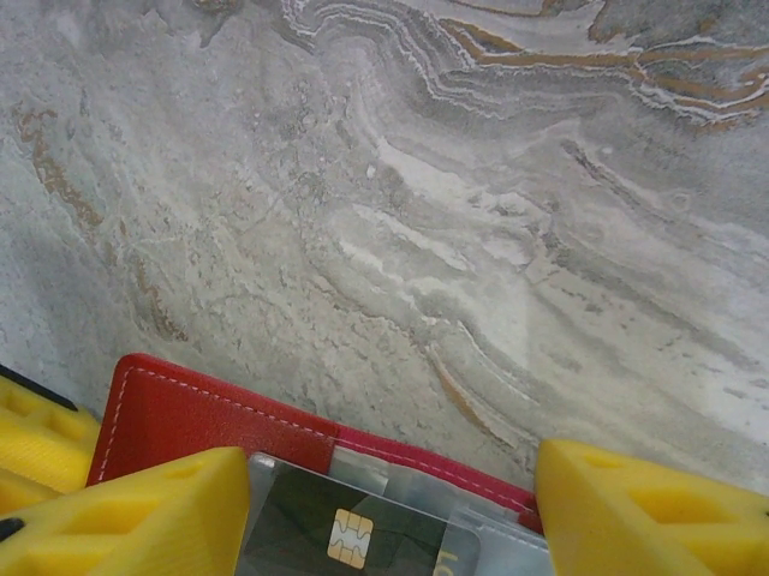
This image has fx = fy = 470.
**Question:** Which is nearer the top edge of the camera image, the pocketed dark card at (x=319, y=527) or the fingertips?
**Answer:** the fingertips

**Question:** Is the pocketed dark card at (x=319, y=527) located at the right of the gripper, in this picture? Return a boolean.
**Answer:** false

